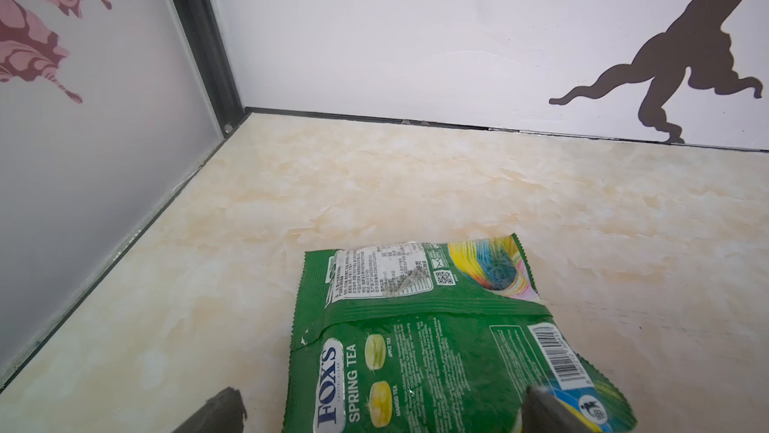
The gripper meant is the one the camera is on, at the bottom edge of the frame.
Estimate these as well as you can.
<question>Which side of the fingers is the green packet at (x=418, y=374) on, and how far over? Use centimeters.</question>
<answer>Right 2.1 cm.</answer>
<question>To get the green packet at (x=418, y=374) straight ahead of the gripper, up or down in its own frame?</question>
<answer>Down.</answer>
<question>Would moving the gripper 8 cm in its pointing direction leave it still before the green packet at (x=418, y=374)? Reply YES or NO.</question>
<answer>NO.</answer>
